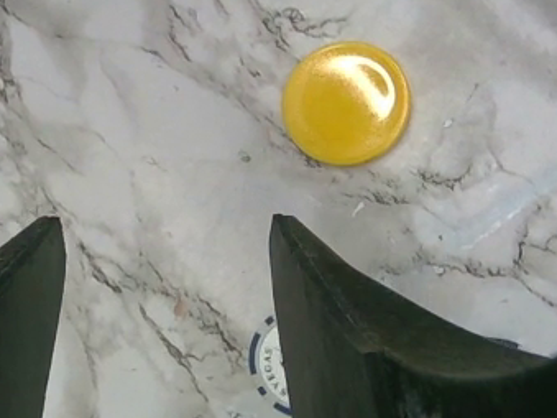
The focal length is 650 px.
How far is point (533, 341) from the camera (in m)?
0.218
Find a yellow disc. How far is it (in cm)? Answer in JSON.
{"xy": [345, 97], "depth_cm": 25.3}
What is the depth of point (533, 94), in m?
0.233
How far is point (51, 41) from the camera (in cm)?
31.9
